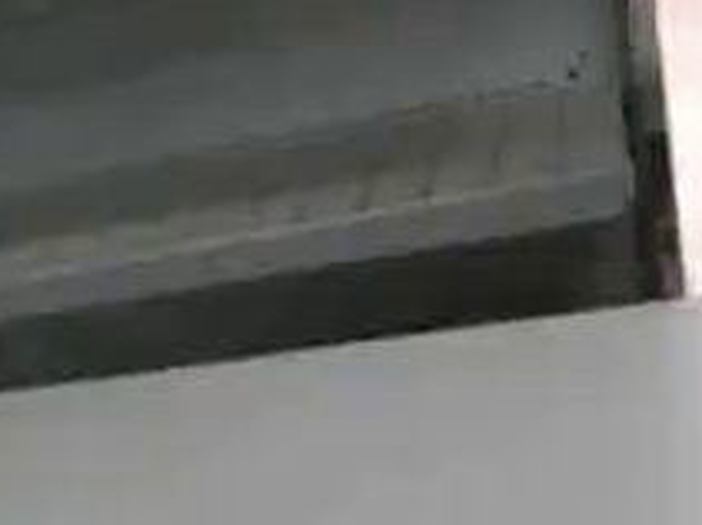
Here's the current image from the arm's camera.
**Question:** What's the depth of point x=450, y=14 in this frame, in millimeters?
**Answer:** Approximately 1256 mm.

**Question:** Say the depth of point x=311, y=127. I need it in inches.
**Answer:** I'd estimate 52.3 in.

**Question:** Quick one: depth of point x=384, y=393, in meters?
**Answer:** Roughly 0.457 m from the viewpoint.

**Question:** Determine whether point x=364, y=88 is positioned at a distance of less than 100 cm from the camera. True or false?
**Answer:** false

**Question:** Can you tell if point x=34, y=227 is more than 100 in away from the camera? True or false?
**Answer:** false

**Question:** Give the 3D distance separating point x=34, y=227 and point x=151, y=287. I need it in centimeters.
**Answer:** About 30.2 cm.

